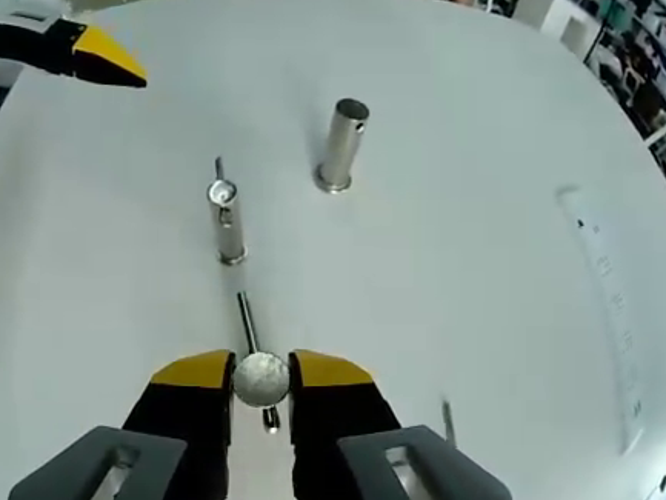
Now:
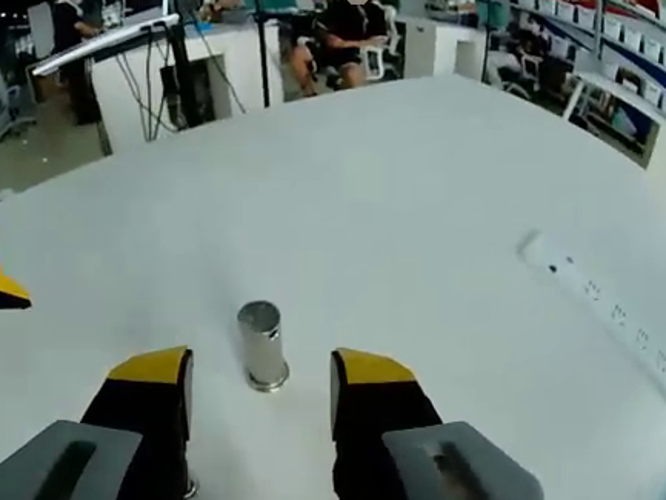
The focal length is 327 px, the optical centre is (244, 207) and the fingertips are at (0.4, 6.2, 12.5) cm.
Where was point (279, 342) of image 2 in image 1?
[358, 142]
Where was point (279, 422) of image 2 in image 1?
[331, 221]
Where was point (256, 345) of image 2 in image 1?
[339, 137]
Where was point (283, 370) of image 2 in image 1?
[346, 180]
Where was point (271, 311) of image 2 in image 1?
[362, 109]
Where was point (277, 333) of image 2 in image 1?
[362, 127]
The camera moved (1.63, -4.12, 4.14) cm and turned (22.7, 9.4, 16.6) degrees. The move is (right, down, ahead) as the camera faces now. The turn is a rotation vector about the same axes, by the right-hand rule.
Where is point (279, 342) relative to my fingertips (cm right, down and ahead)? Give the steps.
In image 1: (358, 142)
Lens distortion: too large to triangulate
Depth by eye ≈ 14.5 cm
Right of the camera ≈ 1.6 cm
Down from the camera ≈ 6.4 cm
From the fingertips = (right, down, depth) - fingertips = (1.6, 6.4, 14.5) - (0.4, 6.2, 12.5) = (1.2, 0.2, 2.0) cm
Would the fingertips close on that exact spot? no
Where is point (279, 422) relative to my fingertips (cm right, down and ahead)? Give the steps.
In image 1: (331, 221)
Lens distortion: too large to triangulate
Depth by eye ≈ 14.9 cm
Right of the camera ≈ 1.9 cm
Down from the camera ≈ 11.6 cm
From the fingertips = (right, down, depth) - fingertips = (1.9, 11.6, 14.9) - (0.4, 6.2, 12.5) = (1.5, 5.4, 2.4) cm
Would the fingertips close on that exact spot? no
